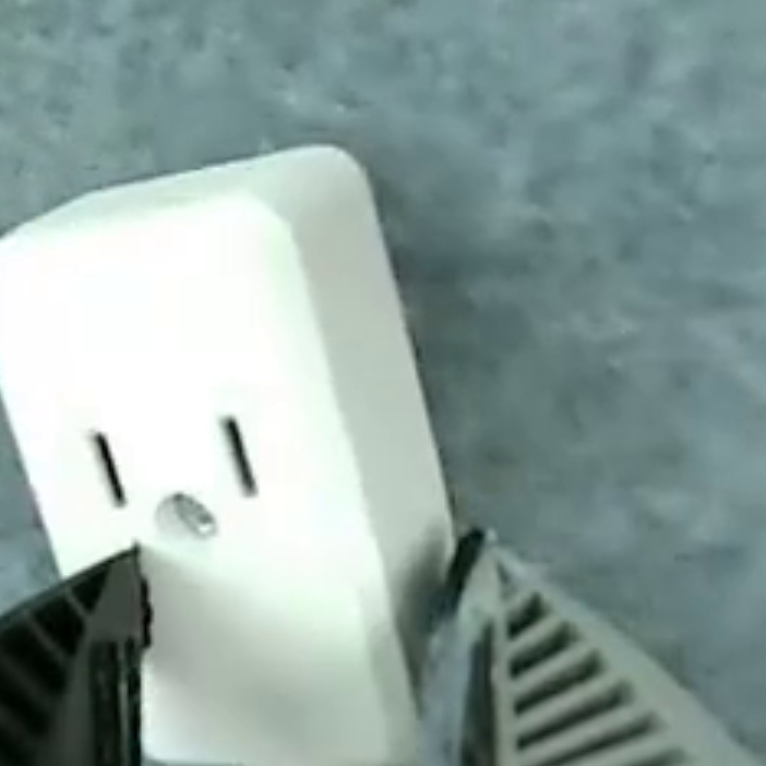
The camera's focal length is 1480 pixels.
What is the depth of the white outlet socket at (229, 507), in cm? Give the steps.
Physical size ≈ 3.4 cm
Endpoints: (53, 555), (435, 453)
Apparent size = √((435 − 53)² + (555 − 453)²) = 395 px
Distance from the camera = focal length × physical size ÷ apparent size = 1480 × 3.4 ÷ 395 = 12.7 cm
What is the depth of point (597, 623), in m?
0.112
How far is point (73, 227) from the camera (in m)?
0.116
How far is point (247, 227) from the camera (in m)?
0.109
